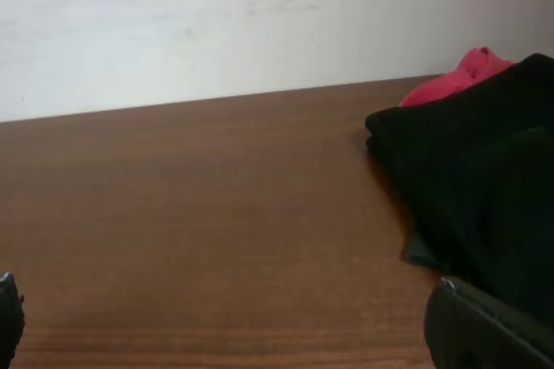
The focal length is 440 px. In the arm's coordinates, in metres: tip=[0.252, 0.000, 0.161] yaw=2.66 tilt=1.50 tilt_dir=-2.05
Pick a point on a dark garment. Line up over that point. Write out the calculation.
Dark garment: at (517, 159)
Going straight down, the gripper lands: below the picture
Gap right in the picture ≈ 0.223 m
Gap up in the picture ≈ 0.236 m
Picture right, in the arm's axes = (cos(yaw), sin(yaw)) = (cos(2.66), sin(2.66)) = (-0.886, 0.463)
Picture up, in the arm's axes = (-sin(yaw), cos(yaw)) = (-0.463, -0.886)
Move = gap right × picture right + gap up × picture up = 0.223 × (-0.886, 0.463) + 0.236 × (-0.463, -0.886) = (-0.307, -0.106) m
Goal = tip + move = (0.252, 0.000) + (-0.307, -0.106) = (-0.055, -0.106) m
Distance to move = √((-0.307)² + (-0.106)²) = 0.325 m
Lined up before moving (within 0.02 m)? 0.325 ≥ 0.02, so no
